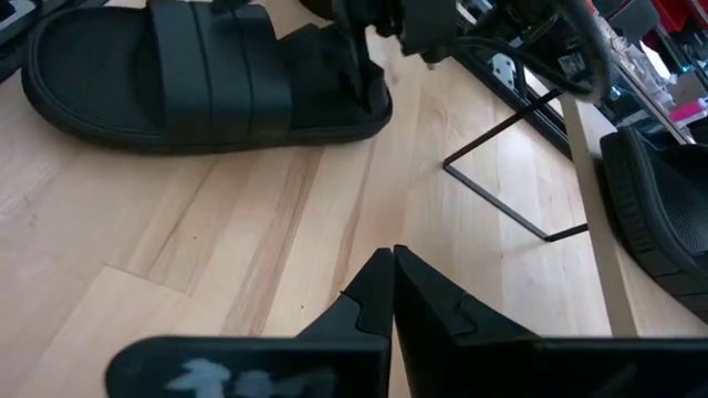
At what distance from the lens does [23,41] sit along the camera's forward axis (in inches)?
7.86

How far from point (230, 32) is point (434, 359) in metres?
0.225

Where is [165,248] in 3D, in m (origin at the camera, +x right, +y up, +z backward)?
(-0.107, -0.027, -0.199)

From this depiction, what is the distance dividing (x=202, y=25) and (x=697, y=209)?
1.065ft

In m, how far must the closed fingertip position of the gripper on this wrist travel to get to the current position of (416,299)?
0.034

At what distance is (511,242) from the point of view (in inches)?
16.17

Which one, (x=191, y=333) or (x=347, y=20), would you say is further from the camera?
(x=347, y=20)

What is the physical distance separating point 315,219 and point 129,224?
4.67 inches

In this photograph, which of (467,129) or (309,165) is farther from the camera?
(467,129)

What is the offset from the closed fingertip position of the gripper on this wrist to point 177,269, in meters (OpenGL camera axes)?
(-0.110, -0.020, -0.089)

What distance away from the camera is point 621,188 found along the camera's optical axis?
196mm

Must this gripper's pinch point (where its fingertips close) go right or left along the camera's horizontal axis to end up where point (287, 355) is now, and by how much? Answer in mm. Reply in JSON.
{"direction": "left", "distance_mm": 17}

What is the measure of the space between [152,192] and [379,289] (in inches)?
7.17

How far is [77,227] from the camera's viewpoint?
17.9cm

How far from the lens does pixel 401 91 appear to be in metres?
0.404

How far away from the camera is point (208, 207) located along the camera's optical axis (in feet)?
0.729

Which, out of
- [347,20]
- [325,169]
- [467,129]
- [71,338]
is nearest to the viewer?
[71,338]

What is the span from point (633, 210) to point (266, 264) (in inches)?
8.45

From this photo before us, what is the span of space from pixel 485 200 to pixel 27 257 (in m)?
0.396

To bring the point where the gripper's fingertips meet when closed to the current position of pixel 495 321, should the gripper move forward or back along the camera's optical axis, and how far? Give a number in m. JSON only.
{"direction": "back", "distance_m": 0.048}

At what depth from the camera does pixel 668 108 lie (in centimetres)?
214.5

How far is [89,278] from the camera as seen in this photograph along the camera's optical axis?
0.569 feet

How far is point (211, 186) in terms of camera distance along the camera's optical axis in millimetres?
229

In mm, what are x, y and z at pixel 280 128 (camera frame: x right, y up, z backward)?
(-50, 47, -236)

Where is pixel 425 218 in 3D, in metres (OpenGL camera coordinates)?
(0.066, -0.018, -0.340)

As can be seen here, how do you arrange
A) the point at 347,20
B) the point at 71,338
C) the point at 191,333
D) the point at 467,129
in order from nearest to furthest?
1. the point at 71,338
2. the point at 191,333
3. the point at 347,20
4. the point at 467,129

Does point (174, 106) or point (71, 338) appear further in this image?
point (174, 106)
